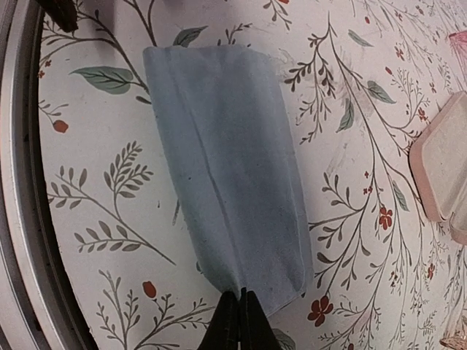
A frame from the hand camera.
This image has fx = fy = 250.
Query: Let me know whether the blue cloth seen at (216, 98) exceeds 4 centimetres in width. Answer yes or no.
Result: yes
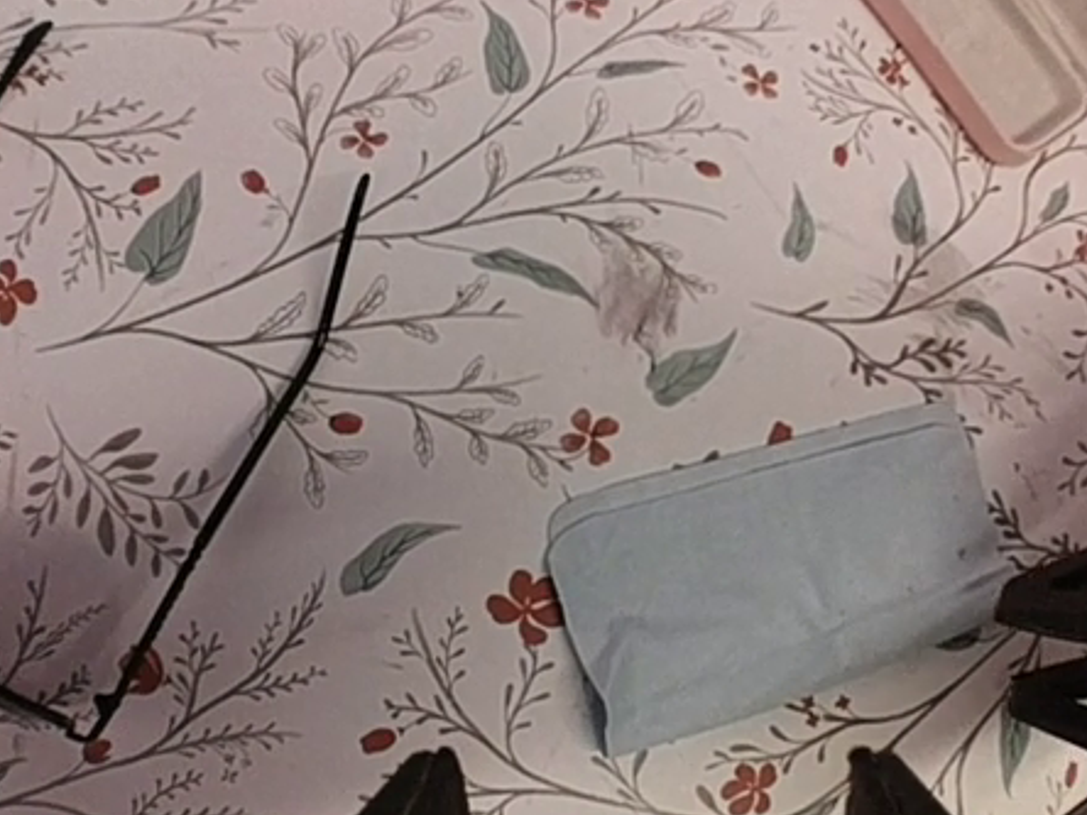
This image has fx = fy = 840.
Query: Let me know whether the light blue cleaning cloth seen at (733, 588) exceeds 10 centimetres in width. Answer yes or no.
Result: no
